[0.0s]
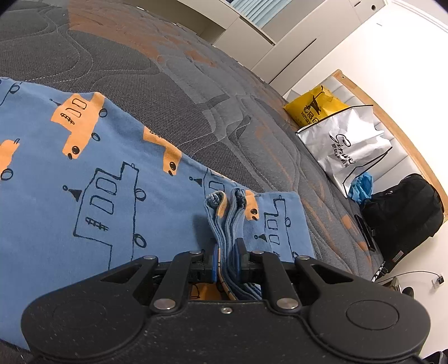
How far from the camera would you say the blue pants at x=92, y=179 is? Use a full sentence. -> The estimated depth of the blue pants at x=92, y=179 from the camera is 124 mm.
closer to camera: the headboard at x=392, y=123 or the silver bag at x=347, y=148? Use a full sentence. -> Of the headboard at x=392, y=123 and the silver bag at x=347, y=148, the lower depth value goes to the silver bag.
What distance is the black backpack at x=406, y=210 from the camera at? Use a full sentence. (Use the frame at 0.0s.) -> From the lens, the black backpack at x=406, y=210 is about 650 mm away.
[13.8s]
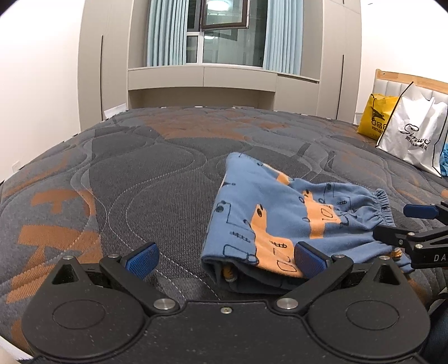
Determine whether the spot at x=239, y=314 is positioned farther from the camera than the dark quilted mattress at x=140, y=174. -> No
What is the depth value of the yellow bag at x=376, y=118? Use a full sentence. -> From the look of it, the yellow bag at x=376, y=118 is 795 mm from the camera.
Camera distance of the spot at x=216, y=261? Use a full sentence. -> Measured from the camera, the spot at x=216, y=261 is 128 mm away.
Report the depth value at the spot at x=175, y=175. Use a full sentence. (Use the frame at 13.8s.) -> The range from the camera to the spot at x=175, y=175 is 339 mm.
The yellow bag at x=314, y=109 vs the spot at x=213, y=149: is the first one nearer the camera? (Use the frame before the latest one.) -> No
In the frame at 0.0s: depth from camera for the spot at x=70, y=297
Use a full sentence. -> Looking through the camera, the spot at x=70, y=297 is about 53 mm away.
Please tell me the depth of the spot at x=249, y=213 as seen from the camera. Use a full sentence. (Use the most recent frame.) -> The range from the camera to the spot at x=249, y=213 is 174 mm.
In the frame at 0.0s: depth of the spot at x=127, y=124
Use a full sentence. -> The spot at x=127, y=124 sits 176 mm from the camera.
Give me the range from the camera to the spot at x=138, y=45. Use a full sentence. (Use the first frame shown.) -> The depth at the spot at x=138, y=45 is 358 mm.
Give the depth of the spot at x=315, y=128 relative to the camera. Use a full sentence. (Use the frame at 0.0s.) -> Relative to the camera, the spot at x=315, y=128 sits at a depth of 769 mm.
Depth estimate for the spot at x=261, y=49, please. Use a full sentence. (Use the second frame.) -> The image puts the spot at x=261, y=49 at a depth of 2233 mm.
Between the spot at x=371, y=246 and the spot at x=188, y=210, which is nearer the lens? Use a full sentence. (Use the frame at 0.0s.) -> Of the spot at x=371, y=246 and the spot at x=188, y=210, the one nearer the lens is the spot at x=188, y=210.
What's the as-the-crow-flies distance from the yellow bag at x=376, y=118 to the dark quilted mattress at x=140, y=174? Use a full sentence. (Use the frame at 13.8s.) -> In the real scene, the yellow bag at x=376, y=118 and the dark quilted mattress at x=140, y=174 are separated by 1065 mm, point to point.
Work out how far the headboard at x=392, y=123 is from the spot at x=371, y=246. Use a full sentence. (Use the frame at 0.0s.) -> Taking depth into account, the headboard at x=392, y=123 and the spot at x=371, y=246 are 1065 mm apart.
